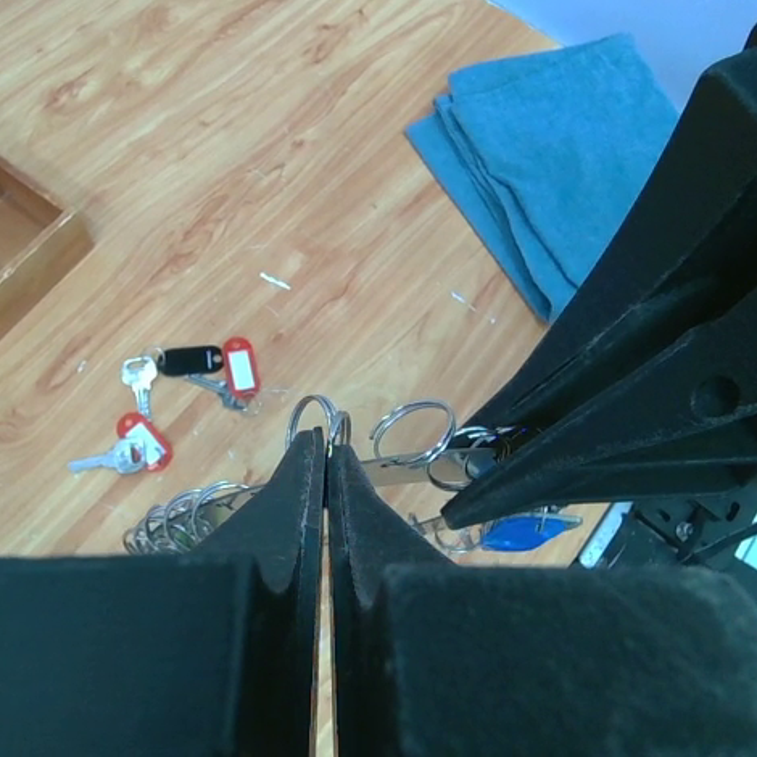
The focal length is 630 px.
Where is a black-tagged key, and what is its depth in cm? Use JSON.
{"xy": [187, 361], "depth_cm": 45.6}
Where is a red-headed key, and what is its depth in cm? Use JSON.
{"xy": [239, 353], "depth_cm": 46.1}
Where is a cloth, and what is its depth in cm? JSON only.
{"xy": [541, 144], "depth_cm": 52.8}
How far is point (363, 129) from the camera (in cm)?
54.8
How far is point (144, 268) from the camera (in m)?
0.485
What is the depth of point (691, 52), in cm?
58.6
